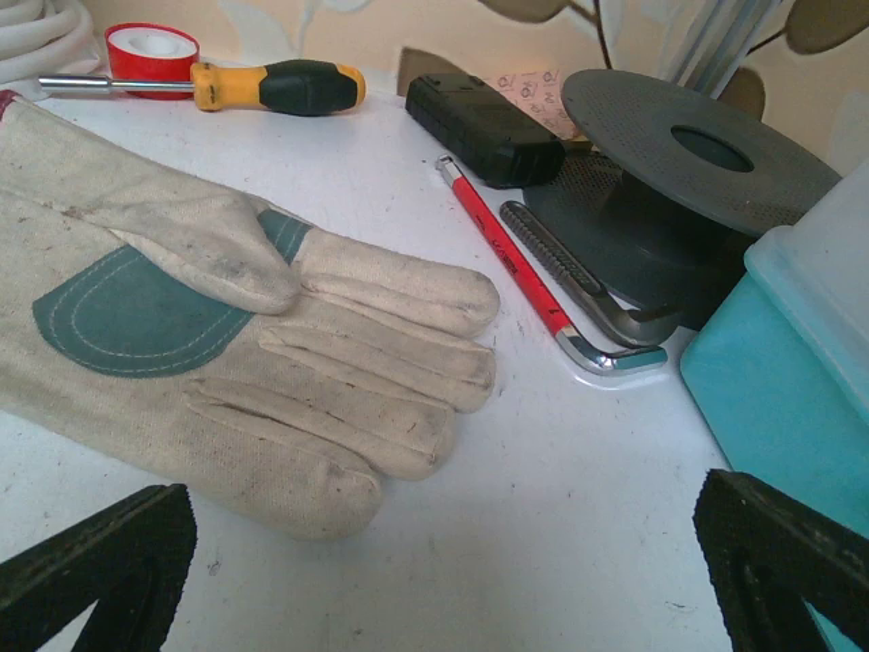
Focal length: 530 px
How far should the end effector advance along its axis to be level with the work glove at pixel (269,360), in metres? 0.09 metres.
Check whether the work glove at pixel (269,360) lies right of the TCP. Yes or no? No.
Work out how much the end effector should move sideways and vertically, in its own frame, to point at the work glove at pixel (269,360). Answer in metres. 0.06 metres to the left, 0.02 metres down.
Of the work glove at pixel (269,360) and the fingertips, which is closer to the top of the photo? The work glove at pixel (269,360).
